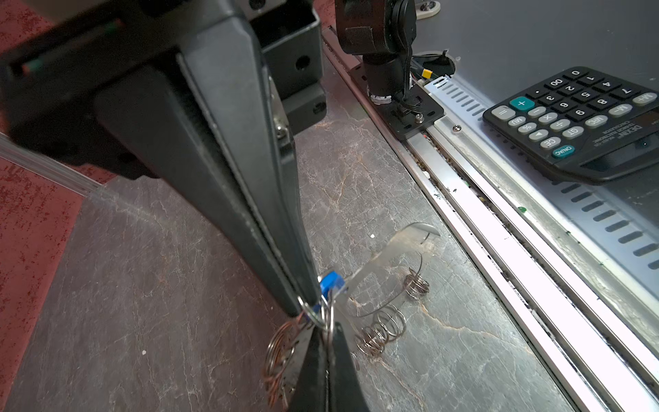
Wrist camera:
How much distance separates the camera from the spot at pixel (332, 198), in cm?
~32.8 cm.
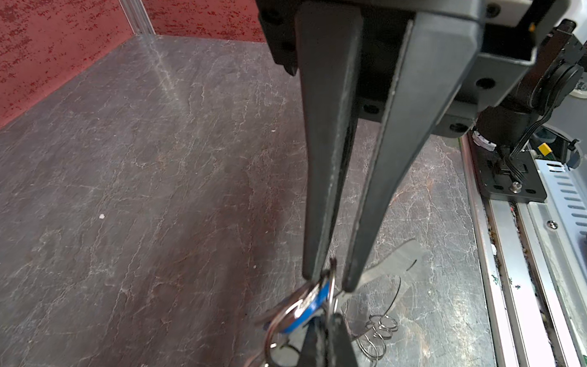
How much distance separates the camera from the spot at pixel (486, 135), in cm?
~33.5 cm.
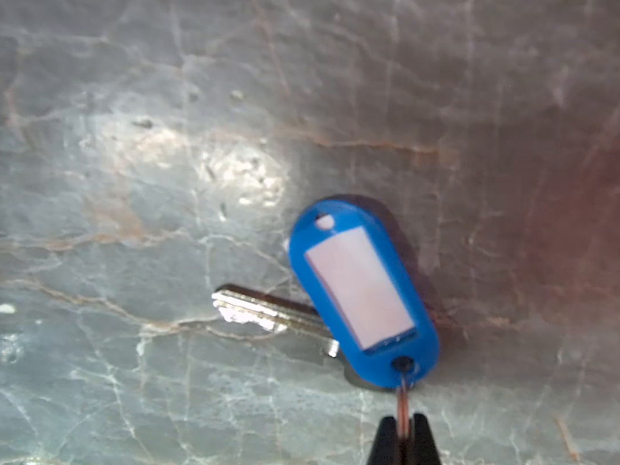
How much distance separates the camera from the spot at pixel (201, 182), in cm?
~8.4 cm.
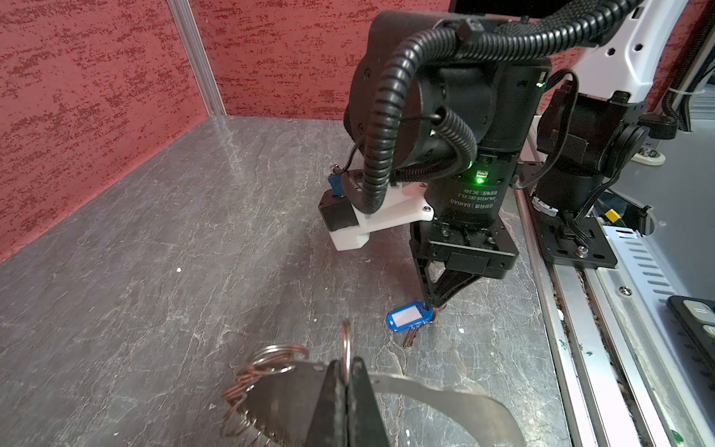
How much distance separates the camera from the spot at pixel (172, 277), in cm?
~36.6 cm.
